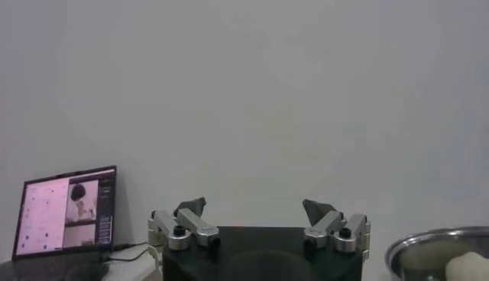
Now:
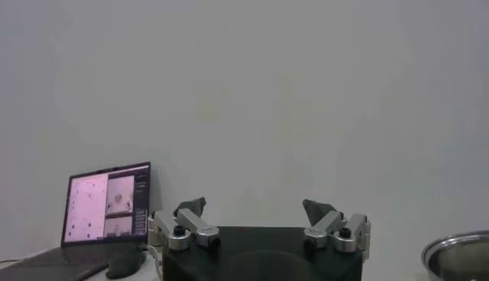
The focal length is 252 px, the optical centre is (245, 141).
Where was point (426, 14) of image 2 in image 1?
[390, 23]
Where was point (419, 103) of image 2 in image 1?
[384, 108]
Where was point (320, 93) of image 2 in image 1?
[291, 96]
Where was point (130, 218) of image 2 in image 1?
[93, 225]
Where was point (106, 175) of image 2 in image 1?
[67, 179]
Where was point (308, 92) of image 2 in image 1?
[279, 95]
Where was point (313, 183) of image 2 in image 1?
[284, 186]
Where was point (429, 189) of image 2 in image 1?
[392, 191]
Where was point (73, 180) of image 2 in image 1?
[29, 186]
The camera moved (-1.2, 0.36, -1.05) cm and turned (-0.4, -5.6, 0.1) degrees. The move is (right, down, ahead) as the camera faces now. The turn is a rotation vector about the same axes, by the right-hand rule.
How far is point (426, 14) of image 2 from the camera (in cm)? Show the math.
In image 1: (390, 23)
Lens distortion: small
Corrected for the turn = (390, 23) rotated by (0.4, 5.6, -0.1) degrees = (425, 13)
Disparity in x = 425 − 426 = -1 px, too small to triangulate
Depth by eye ≈ 60.1 cm
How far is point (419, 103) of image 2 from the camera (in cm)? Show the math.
In image 1: (384, 108)
Lens distortion: small
Corrected for the turn = (384, 108) rotated by (0.4, 5.6, -0.1) degrees = (418, 104)
Disparity in x = 418 − 419 = -1 px, too small to triangulate
Depth by eye ≈ 59.8 cm
